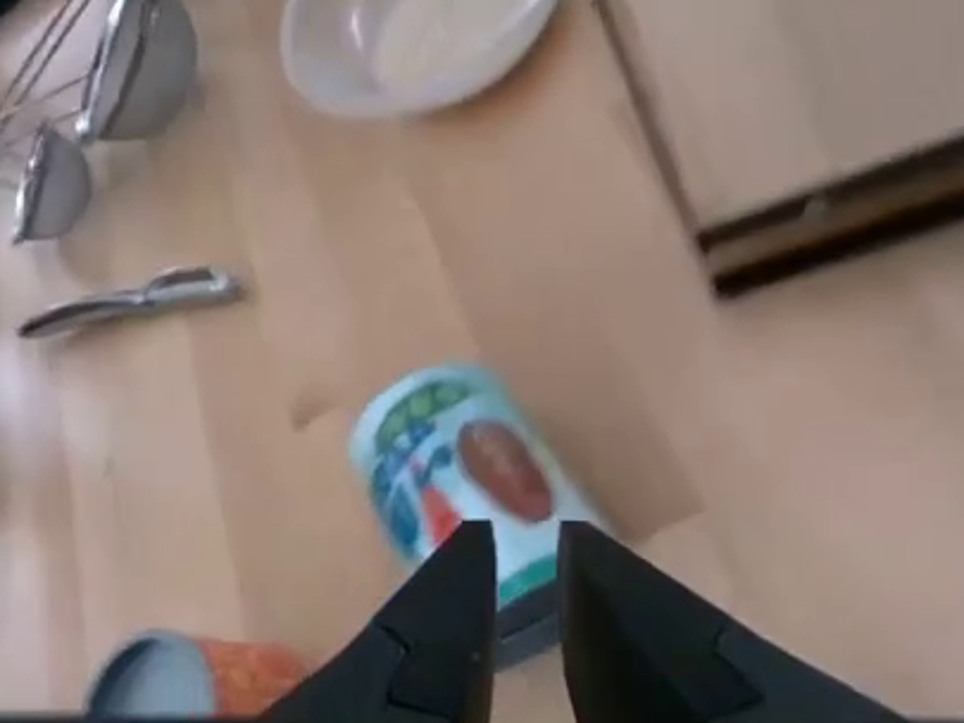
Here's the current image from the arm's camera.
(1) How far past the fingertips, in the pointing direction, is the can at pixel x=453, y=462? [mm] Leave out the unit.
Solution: 119
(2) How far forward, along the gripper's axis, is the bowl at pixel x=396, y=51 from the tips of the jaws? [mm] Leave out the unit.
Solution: 327
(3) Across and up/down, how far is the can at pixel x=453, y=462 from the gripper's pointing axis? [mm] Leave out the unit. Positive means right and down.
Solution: [-13, 39]
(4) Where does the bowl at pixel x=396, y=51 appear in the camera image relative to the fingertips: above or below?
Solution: above
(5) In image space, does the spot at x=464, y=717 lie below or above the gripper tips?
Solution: below
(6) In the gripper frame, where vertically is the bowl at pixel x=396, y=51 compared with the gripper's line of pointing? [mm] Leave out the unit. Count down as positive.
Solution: -91
